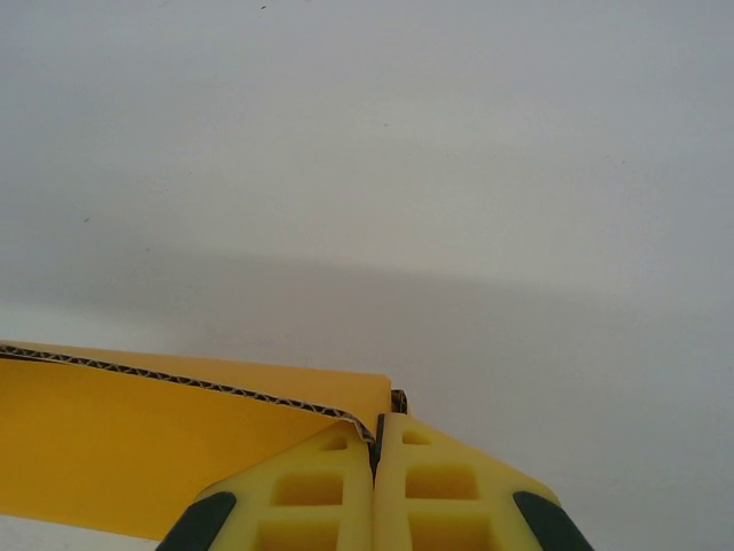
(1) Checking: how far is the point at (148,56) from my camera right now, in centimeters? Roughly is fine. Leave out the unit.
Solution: 40
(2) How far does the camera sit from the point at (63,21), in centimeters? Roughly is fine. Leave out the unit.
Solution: 45
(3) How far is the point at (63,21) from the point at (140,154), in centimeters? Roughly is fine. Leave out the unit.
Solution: 25
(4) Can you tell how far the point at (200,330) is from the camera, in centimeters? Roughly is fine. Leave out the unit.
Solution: 25
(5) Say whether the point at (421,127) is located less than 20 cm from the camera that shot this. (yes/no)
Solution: no
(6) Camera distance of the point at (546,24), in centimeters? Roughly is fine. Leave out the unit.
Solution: 34
